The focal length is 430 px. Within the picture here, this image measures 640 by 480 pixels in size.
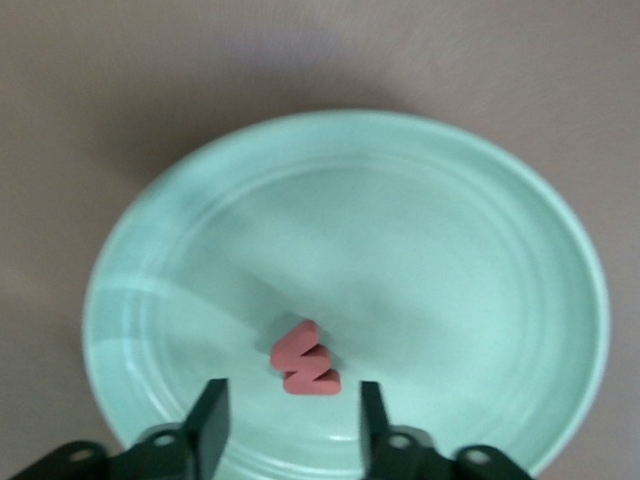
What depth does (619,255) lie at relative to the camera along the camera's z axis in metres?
0.174

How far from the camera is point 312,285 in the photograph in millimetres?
177

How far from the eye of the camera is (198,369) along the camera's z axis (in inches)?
7.47

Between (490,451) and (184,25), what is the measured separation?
15.8 cm

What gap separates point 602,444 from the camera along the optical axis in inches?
8.35

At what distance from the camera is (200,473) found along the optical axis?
123 millimetres

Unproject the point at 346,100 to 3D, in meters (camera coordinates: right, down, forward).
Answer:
(0.009, -0.049, 0.154)

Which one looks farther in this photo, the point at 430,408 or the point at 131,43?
the point at 430,408

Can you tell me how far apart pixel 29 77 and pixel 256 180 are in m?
0.087

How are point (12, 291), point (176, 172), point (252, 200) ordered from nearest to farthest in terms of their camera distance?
point (176, 172) < point (252, 200) < point (12, 291)

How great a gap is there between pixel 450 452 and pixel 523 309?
80 mm

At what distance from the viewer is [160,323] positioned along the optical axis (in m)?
0.178

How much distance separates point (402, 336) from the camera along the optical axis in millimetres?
186

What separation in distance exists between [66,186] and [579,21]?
19.2 cm

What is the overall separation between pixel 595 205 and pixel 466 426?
0.113 metres

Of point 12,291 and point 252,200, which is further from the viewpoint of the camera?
point 12,291

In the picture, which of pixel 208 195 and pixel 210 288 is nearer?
pixel 208 195

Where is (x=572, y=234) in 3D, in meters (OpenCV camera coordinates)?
(0.087, -0.002, 0.147)

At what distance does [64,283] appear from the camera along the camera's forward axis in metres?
0.181

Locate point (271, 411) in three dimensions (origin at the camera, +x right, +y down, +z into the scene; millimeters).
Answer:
(-23, 80, 200)

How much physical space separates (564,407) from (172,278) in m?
0.169

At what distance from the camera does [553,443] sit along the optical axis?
0.180 m

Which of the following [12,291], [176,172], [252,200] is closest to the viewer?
[176,172]
